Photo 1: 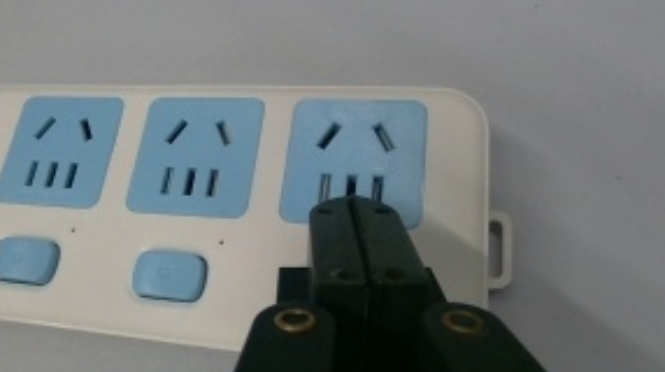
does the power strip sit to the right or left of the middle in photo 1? left
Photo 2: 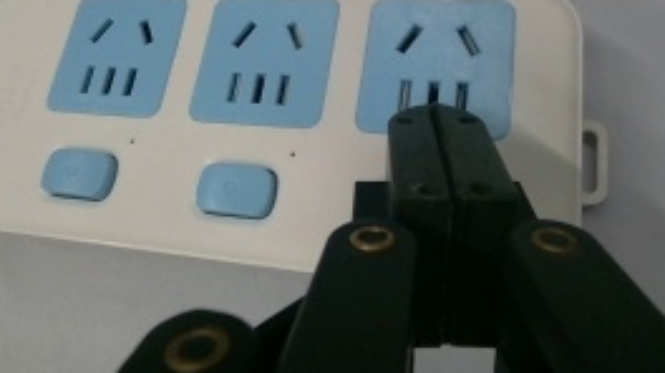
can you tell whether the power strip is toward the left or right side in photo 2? left
